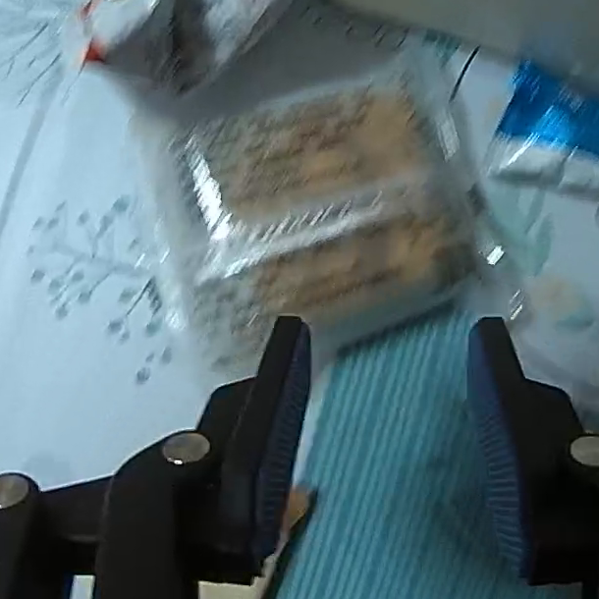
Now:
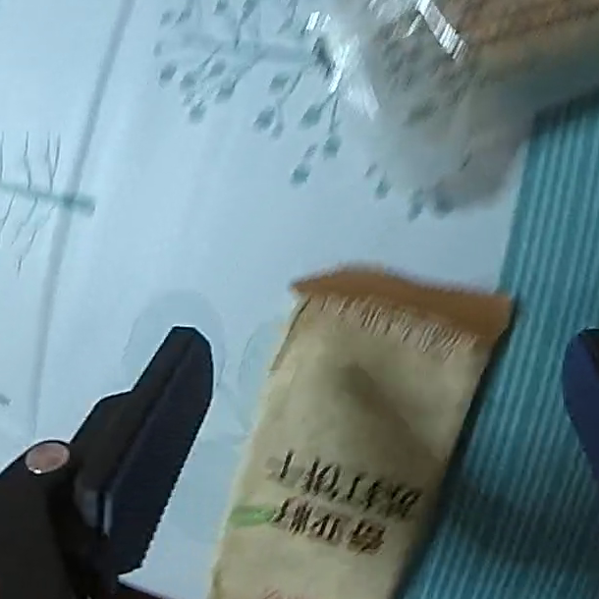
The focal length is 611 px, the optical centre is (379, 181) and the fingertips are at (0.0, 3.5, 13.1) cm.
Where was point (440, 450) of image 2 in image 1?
out of view
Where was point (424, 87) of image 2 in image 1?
[226, 342]
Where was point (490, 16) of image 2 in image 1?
[278, 291]
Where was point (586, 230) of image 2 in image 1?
[380, 438]
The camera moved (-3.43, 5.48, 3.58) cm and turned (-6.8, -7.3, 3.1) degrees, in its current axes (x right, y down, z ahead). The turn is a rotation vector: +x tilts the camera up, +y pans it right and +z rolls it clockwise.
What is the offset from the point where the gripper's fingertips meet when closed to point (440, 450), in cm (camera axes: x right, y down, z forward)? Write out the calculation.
Same point in image 1: out of view, so can't triangulate
Estimated depth ≈ 17.3 cm
Right of the camera ≈ 1.9 cm
Down from the camera ≈ 8.2 cm
Offset = (right, down, depth) − fingertips = (1.9, 8.2, 17.3) − (0.0, 3.5, 13.1) = (1.9, 4.7, 4.2) cm
Is that point where the fingertips would close? no
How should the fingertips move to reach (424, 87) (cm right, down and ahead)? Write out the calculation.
Same point in image 1: (226, 342)
Lens distortion: small
Corrected for the turn = (226, 342) rotated by (6.8, 7.3, -3.1) degrees = (316, 269)
Shift in y = 269 − 87 = 182 px
Pixels from centre = 269 − 181 = 88 px
Depth = (focal length × move down − pixels from centre × move ahead) ÷ shift = (611 × 5.48 − 88 × 3.58) ÷ 182 = (3348.28 − 315.04) ÷ 182 = 3033.24 ÷ 182 = 16.7 cm
Right of the camera = (x − centre x) × depth ÷ focal length = (424 − 379) × 16.7 ÷ 611 = 1.2 cm
Down from the camera = (y − centre y) × depth ÷ focal length = (87 − 181) × 16.7 ÷ 611 = -2.6 cm
Offset = (right, down, depth) − fingertips = (1.2, -2.6, 16.7) − (0.0, 3.5, 13.1) = (1.2, -6.1, 3.6) cm
Is that point where the fingertips would close? no
